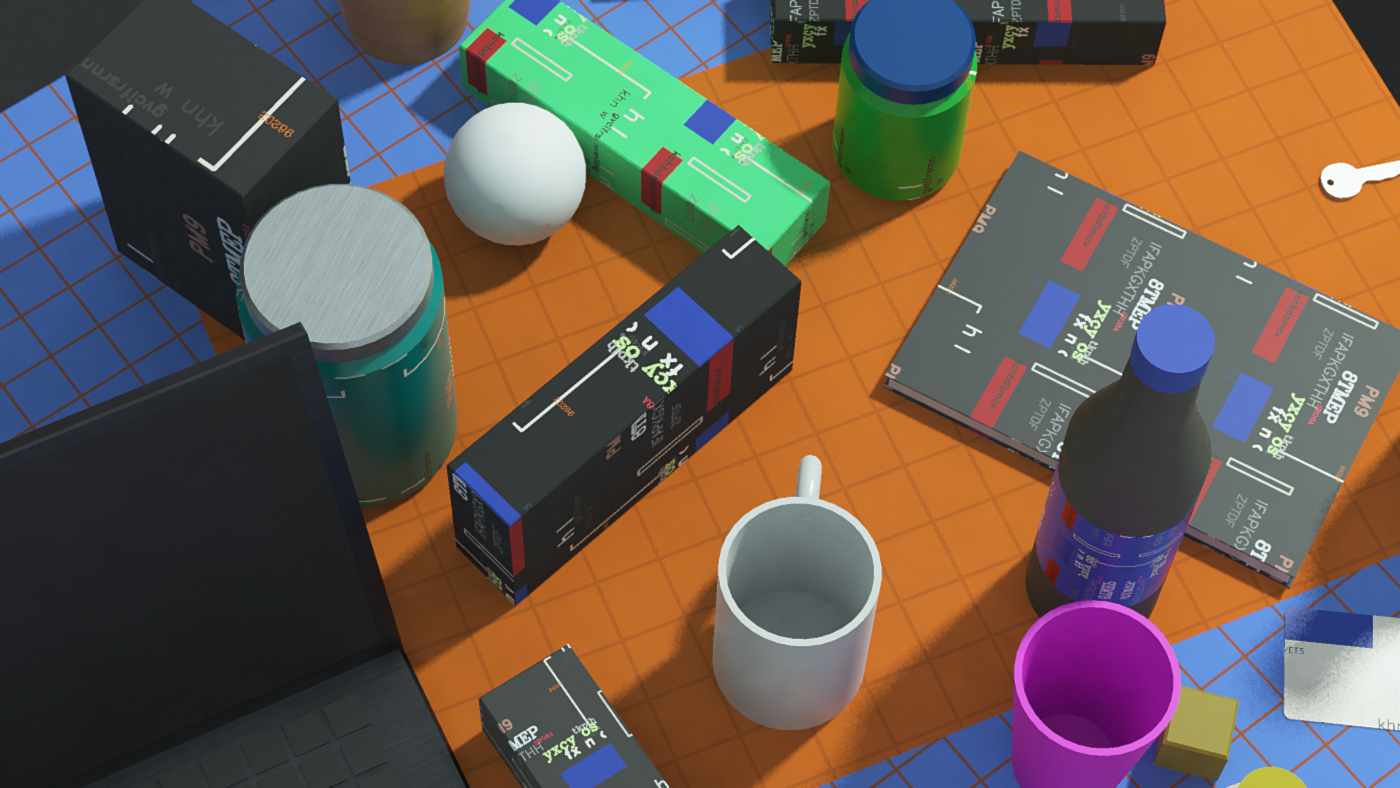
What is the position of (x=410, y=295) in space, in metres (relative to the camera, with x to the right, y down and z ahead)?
(-0.120, -0.041, 1.223)

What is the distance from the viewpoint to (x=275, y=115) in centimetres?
126.3

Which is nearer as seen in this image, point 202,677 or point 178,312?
point 202,677

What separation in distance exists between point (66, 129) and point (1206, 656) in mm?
599

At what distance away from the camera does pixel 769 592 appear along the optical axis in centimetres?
132.4

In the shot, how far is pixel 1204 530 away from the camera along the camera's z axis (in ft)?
4.380

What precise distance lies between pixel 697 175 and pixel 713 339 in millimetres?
123

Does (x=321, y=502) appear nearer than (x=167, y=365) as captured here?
Yes

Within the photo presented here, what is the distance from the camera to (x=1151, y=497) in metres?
1.193

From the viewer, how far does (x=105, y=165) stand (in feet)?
4.342

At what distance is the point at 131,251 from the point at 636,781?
36.3cm

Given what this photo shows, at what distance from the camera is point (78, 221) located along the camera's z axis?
141.1 centimetres

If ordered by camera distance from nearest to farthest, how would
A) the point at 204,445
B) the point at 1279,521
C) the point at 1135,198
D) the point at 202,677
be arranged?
1. the point at 204,445
2. the point at 202,677
3. the point at 1279,521
4. the point at 1135,198

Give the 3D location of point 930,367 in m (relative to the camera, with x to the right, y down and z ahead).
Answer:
(0.107, -0.012, 1.370)

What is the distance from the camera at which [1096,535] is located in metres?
1.227

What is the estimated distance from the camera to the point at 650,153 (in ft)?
4.564

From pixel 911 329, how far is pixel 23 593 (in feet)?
1.444

